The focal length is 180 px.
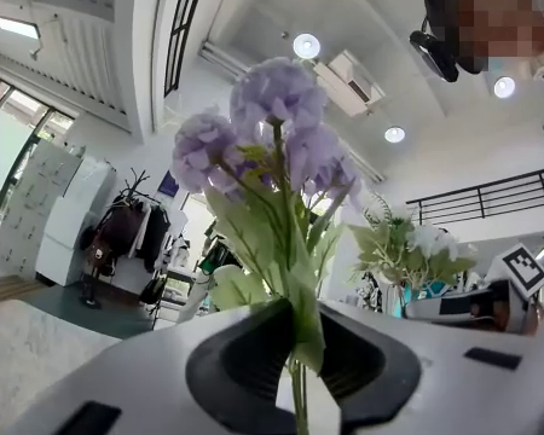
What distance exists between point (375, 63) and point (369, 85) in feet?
3.030

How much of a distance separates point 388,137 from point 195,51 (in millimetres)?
5129

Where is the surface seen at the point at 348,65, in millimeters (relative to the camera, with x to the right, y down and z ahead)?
(1568, -3275, 2946)

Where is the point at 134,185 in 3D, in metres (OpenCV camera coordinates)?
(-1.759, -0.383, 2.057)

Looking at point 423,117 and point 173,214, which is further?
point 423,117

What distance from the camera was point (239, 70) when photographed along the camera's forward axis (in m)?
3.415

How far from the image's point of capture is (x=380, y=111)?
169.69 inches

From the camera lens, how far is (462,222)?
2.906 m

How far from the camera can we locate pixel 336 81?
336.0 cm

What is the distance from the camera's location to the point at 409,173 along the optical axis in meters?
4.535

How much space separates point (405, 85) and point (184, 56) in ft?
17.423

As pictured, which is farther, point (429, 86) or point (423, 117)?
point (423, 117)

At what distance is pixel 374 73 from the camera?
3415 mm

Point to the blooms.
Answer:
(273, 94)

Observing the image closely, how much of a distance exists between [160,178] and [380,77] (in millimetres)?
5558

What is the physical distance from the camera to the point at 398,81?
3.342 m

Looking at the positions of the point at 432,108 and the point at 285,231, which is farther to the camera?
the point at 432,108

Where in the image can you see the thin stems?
[300, 410]

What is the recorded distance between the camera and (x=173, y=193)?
290.0 centimetres
